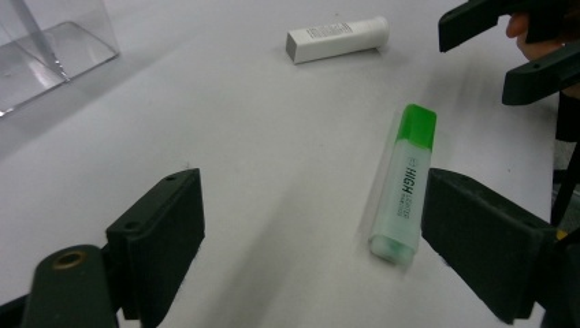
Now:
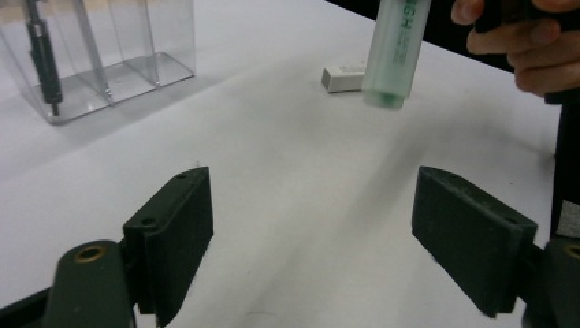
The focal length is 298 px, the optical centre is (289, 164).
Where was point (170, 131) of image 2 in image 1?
[89, 147]
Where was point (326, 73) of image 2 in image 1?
[290, 39]
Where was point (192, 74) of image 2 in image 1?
[115, 53]
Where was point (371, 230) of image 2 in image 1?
[352, 259]
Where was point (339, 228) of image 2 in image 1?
[315, 264]
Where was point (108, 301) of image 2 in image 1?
on the gripper
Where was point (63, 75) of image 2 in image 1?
out of view
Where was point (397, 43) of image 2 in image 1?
moved
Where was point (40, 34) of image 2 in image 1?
out of view
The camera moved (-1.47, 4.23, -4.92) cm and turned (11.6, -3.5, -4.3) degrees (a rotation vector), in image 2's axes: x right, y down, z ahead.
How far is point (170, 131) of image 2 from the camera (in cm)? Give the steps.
In image 1: (89, 147)
Lens distortion: small
With the camera's turn undone = (89, 147) rotated by (-11.6, 3.5, 4.3) degrees = (113, 193)
Parallax in y = 193 - 131 = 62 px
Pixels from centre = 193 - 164 = 29 px
Depth = (focal length × move down - pixels from centre × move ahead) / parallax = (298 × 4.23 - 29 × (-4.92)) / 62 = (1260.54 - (-142.68)) / 62 = 1403.22 / 62 = 22.6 cm
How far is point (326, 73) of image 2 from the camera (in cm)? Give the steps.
In image 1: (290, 39)
Lens distortion: small
With the camera's turn undone = (290, 39) rotated by (-11.6, 3.5, 4.3) degrees = (314, 106)
Parallax in y = 106 - 73 = 33 px
Pixels from centre = 106 - 164 = -58 px
Depth = (focal length × move down - pixels from centre × move ahead) / parallax = (298 × 4.23 - (-58) × (-4.92)) / 33 = (1260.54 - 285.36) / 33 = 975.18 / 33 = 29.6 cm
